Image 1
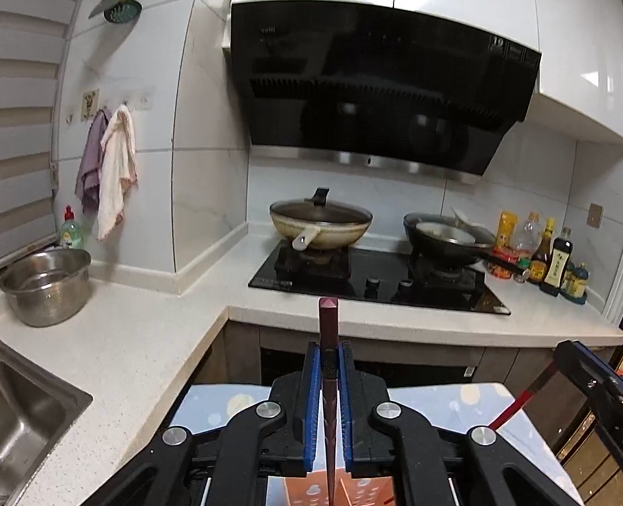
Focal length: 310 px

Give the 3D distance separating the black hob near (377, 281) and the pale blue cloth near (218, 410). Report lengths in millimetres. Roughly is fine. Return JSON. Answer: {"value_mm": 539}
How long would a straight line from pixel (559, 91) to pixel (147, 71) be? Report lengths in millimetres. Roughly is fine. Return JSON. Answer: {"value_mm": 1136}
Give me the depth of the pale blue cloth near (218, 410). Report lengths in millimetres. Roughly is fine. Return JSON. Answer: {"value_mm": 463}
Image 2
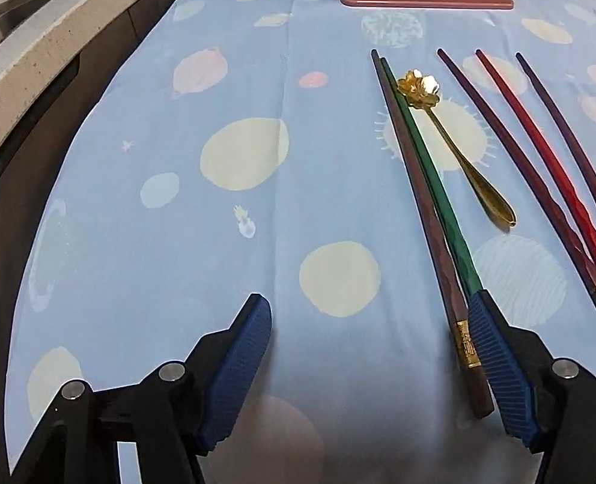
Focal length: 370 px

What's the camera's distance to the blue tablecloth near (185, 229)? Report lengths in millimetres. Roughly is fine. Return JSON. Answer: {"value_mm": 179}
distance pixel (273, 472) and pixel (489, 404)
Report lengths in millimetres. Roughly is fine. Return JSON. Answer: {"value_mm": 85}
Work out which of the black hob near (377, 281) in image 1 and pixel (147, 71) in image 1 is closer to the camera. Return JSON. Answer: {"value": "pixel (147, 71) in image 1"}
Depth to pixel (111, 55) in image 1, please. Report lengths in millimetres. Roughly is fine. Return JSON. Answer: {"value_mm": 554}
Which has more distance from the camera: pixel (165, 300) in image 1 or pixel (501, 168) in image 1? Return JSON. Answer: {"value": "pixel (501, 168) in image 1"}
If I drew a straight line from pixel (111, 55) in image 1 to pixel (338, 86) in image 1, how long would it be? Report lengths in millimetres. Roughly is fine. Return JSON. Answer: {"value_mm": 674}
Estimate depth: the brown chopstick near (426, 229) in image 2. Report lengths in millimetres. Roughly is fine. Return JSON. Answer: {"value_mm": 162}
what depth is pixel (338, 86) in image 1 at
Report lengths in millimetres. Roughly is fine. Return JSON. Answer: {"value_mm": 833}
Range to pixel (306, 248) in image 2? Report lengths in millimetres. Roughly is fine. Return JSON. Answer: {"value_mm": 165}
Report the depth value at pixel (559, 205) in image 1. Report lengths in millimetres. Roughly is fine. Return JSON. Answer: {"value_mm": 1071}
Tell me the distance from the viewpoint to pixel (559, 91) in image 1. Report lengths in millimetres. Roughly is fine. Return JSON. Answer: {"value_mm": 602}
